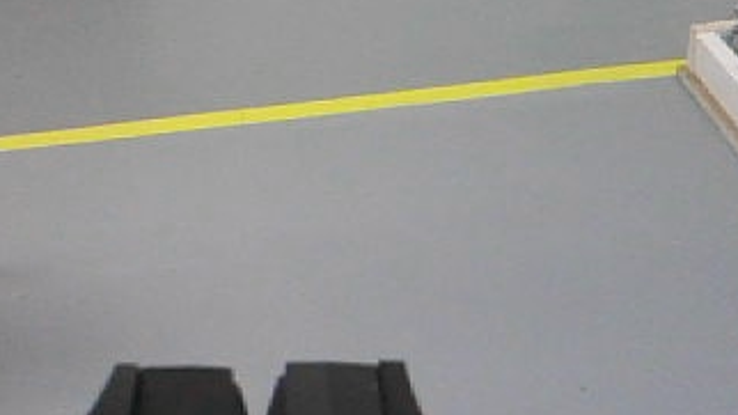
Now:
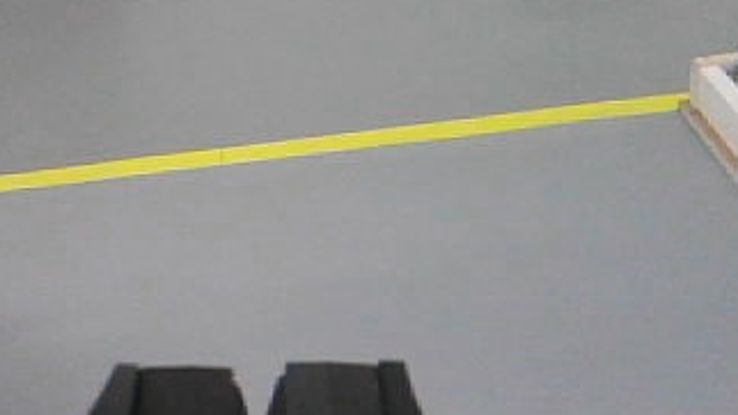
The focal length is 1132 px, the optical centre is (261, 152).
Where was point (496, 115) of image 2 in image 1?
[503, 80]
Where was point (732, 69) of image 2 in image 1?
[727, 35]
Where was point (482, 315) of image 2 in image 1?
[485, 257]
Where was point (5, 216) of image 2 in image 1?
[38, 170]
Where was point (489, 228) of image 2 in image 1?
[494, 181]
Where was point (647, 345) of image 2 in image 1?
[638, 283]
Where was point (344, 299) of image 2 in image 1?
[357, 243]
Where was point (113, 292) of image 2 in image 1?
[140, 237]
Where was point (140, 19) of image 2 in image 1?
out of view
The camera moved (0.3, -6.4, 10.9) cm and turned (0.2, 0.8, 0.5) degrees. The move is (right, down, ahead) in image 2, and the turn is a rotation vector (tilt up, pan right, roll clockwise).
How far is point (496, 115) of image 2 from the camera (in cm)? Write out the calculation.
Same point in image 1: (503, 80)
Lens distortion: small
With the camera's turn undone = (503, 80) rotated by (-0.2, -0.8, -0.5) degrees = (486, 82)
Shift in y = 82 − 115 = -33 px
Pixels from centre = 82 − 152 = -70 px
Depth = (focal length × move down − pixels from centre × move ahead) / shift = (1132 × (-6.4) − (-70) × 10.9) / (-33) = (-7244.8 − (-763)) / (-33) = -6481.8 / (-33) = 196.4 cm
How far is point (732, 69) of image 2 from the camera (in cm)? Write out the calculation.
Same point in image 1: (727, 35)
Lens distortion: small
With the camera's turn undone = (727, 35) rotated by (-0.2, -0.8, -0.5) degrees = (707, 36)
Shift in y = 36 − 69 = -33 px
Pixels from centre = 36 − 152 = -116 px
Depth = (focal length × move down − pixels from centre × move ahead) / shift = (1132 × (-6.4) − (-116) × 10.9) / (-33) = (-7244.8 − (-1264.4)) / (-33) = -5980.4 / (-33) = 181.2 cm
